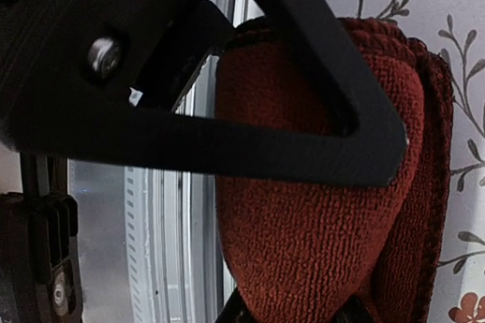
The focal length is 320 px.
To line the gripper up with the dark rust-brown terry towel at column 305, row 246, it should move 0.2 centimetres to the right and 3.4 centimetres up.
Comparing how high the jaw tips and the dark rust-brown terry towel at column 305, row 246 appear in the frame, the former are lower.
